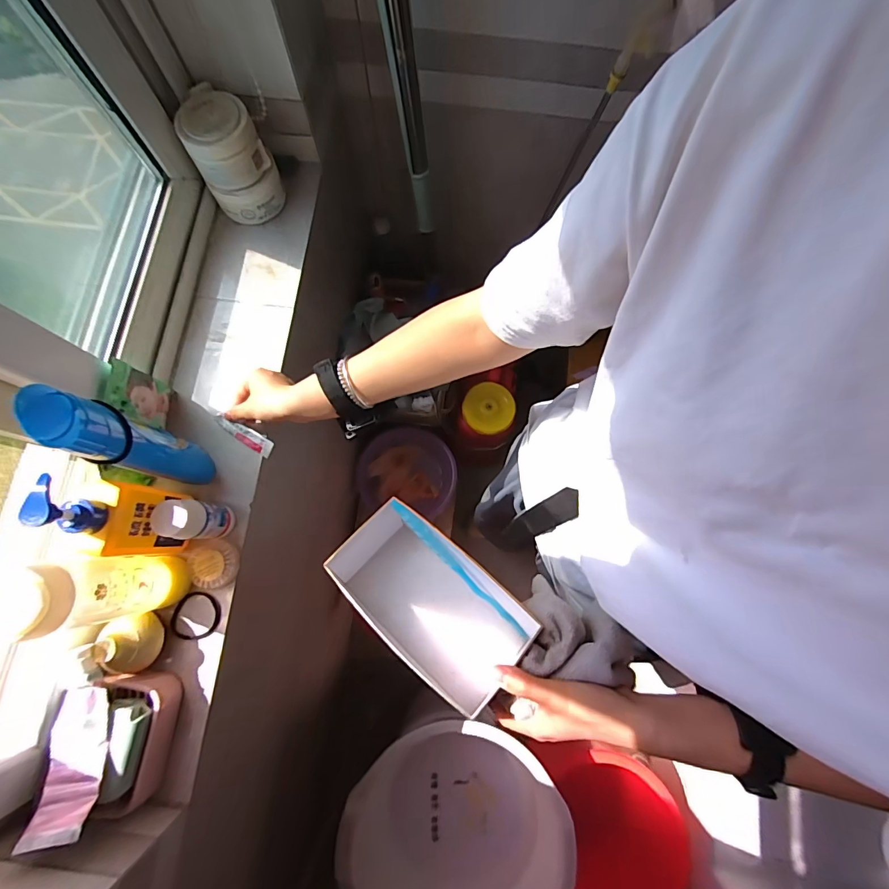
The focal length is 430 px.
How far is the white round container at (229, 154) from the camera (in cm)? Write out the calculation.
Edges: (192, 87), (271, 220)
True size: about 20.5 cm
Size in pixels = sqrt((271 - 192)^2 + (220 - 87)^2) = 155 px
Depth = focal length * true size / size in pixels = 430 * 20.5 / 155 = 56.9 cm
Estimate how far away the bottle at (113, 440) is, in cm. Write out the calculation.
Edges: (12, 406), (215, 469)
True size: about 21.3 cm
Size in pixels = sqrt((215 - 12)^2 + (469 - 406)^2) = 213 px
Depth = focal length * true size / size in pixels = 430 * 21.3 / 213 = 43.0 cm
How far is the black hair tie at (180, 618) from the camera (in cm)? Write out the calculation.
Edges: (170, 617), (221, 617)
True size: about 6.0 cm
Size in pixels = 221 - 170 = 51 px
Depth = focal length * true size / size in pixels = 430 * 6.0 / 51 = 50.6 cm
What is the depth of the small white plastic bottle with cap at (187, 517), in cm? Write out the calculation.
Edges: (149, 519), (236, 519)
True size: about 9.6 cm
Size in pixels = 236 - 149 = 87 px
Depth = focal length * true size / size in pixels = 430 * 9.6 / 87 = 47.4 cm
